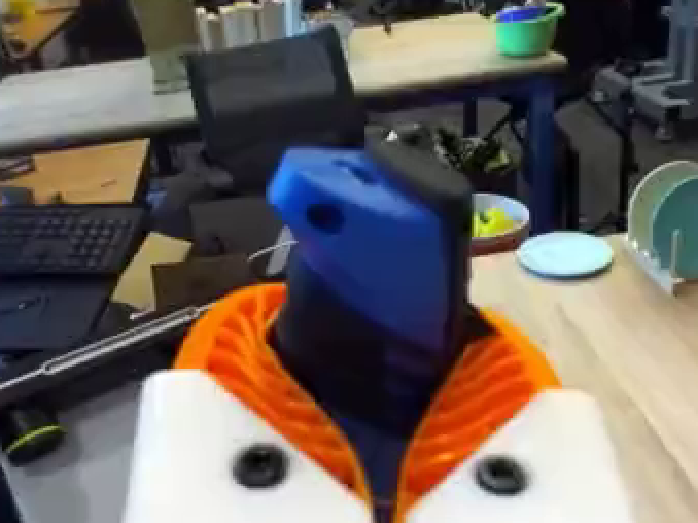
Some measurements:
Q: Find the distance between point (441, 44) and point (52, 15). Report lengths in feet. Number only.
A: 10.8
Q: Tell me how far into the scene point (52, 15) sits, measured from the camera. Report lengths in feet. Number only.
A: 16.0
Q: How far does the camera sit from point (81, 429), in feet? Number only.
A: 0.9
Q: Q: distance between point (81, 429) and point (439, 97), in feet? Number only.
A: 6.7
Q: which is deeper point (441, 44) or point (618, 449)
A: point (441, 44)
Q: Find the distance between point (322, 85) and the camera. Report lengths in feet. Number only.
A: 7.4
